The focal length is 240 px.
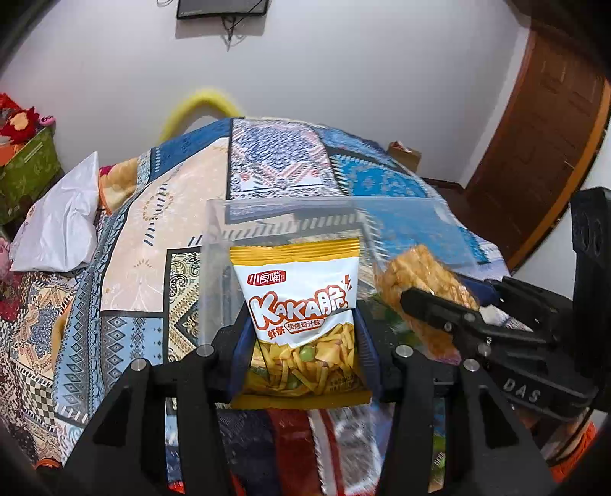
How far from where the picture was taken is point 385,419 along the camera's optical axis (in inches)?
6.31

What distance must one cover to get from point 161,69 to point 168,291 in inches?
44.73

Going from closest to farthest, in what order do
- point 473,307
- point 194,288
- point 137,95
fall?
1. point 473,307
2. point 194,288
3. point 137,95

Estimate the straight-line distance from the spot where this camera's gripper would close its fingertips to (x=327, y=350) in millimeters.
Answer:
39

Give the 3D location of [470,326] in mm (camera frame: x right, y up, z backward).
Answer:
(80, -39, -89)

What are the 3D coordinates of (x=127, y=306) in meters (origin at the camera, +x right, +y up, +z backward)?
(-0.195, -0.065, -0.196)

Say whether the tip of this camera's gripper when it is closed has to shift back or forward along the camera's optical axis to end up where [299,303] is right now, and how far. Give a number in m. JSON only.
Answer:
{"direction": "back", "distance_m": 0.029}

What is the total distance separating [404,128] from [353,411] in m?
1.602

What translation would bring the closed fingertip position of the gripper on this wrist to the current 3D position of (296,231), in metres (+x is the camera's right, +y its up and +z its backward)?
(-0.011, 0.053, -0.149)

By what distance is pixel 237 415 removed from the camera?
0.510 feet

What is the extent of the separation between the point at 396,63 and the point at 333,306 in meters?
1.441

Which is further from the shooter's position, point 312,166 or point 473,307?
point 312,166

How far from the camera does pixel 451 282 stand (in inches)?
5.42

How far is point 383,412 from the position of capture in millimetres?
165

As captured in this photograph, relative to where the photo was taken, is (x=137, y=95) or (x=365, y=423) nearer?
(x=365, y=423)

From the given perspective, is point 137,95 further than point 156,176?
Yes

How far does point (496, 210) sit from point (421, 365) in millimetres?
2089

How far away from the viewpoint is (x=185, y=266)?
0.243m

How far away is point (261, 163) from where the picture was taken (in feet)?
1.142

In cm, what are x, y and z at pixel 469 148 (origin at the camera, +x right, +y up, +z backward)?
(141.1, 84.8, -153.3)

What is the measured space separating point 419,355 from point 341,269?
5.4 centimetres

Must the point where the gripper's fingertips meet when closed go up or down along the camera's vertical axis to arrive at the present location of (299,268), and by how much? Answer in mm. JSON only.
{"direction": "up", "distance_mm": 25}

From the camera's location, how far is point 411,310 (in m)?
0.128

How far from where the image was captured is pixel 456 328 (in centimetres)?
9.8

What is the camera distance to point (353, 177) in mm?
382

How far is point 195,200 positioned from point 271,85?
0.990m

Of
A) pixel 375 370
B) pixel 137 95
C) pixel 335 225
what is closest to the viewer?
pixel 375 370
